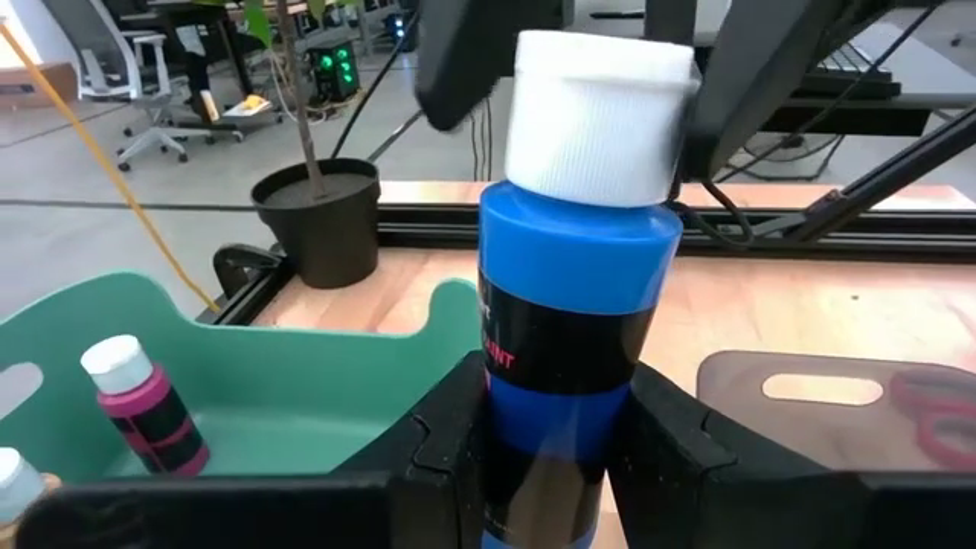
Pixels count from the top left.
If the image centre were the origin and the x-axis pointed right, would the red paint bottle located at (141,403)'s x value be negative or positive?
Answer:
negative
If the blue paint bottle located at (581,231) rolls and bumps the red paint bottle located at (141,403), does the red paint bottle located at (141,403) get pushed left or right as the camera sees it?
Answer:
left
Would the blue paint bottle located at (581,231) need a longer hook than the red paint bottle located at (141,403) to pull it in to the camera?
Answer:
no
